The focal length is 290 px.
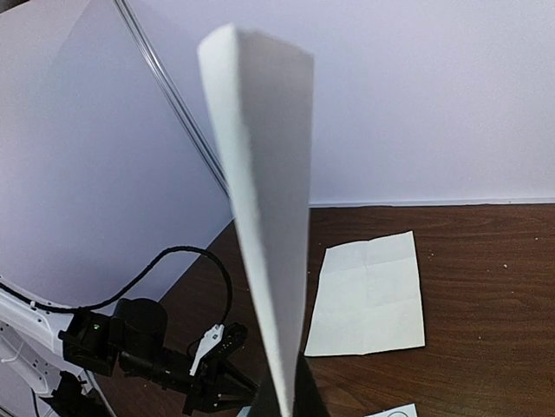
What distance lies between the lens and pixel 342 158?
0.671 meters

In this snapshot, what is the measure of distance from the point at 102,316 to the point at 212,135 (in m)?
0.656

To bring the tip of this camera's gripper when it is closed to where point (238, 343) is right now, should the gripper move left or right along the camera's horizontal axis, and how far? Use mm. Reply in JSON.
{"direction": "left", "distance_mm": 55}

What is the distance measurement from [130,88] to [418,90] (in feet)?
2.488

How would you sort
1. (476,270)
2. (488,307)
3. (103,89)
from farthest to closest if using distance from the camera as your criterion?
(103,89) > (476,270) > (488,307)

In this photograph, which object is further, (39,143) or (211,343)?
(39,143)

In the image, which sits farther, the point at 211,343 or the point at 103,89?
the point at 103,89

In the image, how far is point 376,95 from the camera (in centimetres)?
53.2

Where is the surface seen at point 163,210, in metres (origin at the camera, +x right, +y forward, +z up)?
(-0.352, 0.831, -0.013)

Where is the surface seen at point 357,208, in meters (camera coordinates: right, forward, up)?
(0.185, 0.699, -0.004)

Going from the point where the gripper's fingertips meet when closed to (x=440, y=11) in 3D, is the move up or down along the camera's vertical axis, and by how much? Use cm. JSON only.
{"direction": "up", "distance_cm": 37.7}

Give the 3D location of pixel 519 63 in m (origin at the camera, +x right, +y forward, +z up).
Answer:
(0.394, 0.336, 0.236)

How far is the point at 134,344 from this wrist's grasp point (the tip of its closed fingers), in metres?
0.299

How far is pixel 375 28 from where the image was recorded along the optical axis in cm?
44.6

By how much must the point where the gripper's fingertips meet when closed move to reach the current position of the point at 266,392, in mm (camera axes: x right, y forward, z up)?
(-5, -26, 7)

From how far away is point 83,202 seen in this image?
64.7 cm

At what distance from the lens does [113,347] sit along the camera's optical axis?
30.8 centimetres

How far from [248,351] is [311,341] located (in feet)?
0.399

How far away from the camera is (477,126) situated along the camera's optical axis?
44.8 cm

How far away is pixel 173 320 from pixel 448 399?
23.66 inches

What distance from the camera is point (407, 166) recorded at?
1.929 feet

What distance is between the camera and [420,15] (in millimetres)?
387

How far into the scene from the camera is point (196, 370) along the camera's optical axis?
0.329 metres

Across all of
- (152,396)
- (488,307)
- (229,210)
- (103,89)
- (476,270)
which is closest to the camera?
(488,307)

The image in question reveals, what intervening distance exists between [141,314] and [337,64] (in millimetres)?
546

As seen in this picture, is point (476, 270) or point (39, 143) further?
point (39, 143)

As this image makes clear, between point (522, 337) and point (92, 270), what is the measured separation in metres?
0.906
